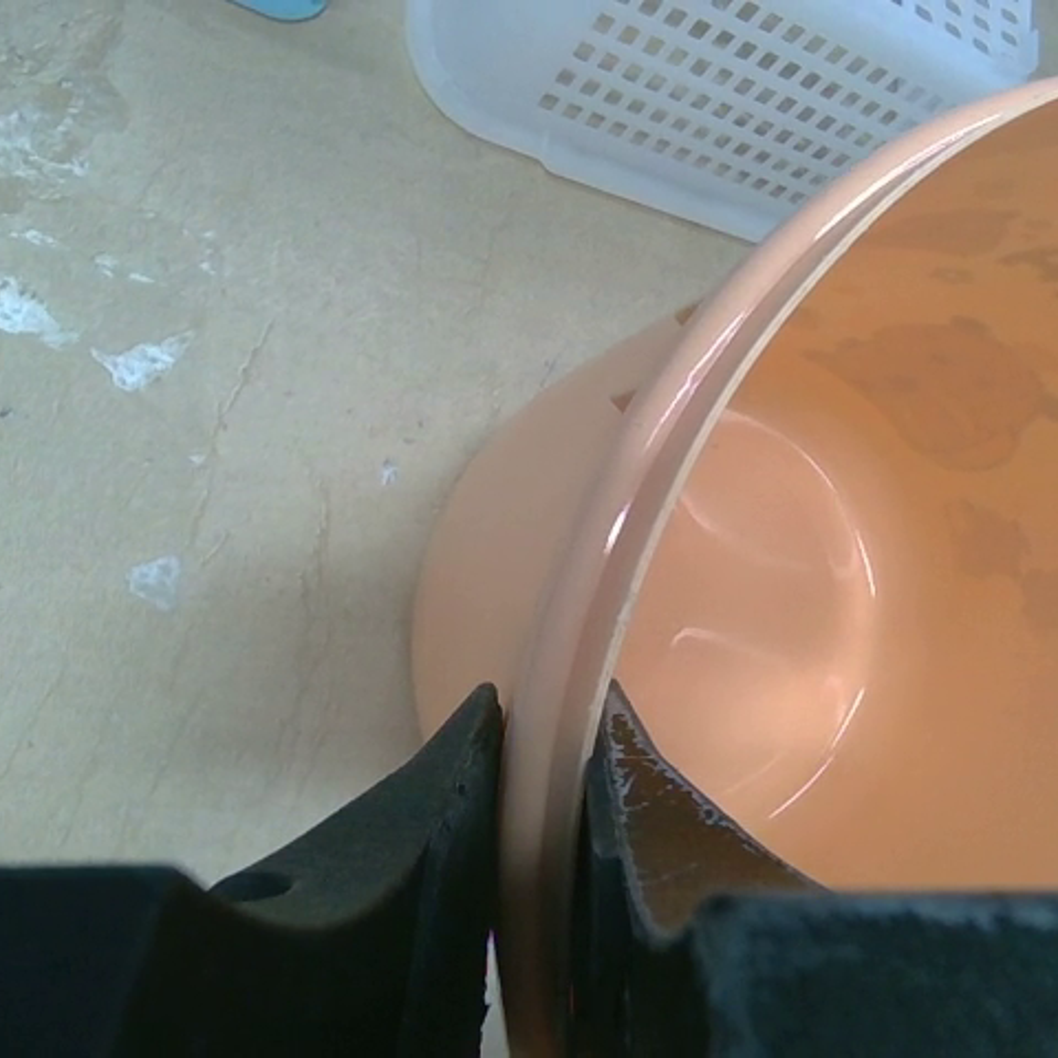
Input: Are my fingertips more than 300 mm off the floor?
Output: no
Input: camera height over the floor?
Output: roughly 331 mm
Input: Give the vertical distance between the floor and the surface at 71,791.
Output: roughly 0 mm
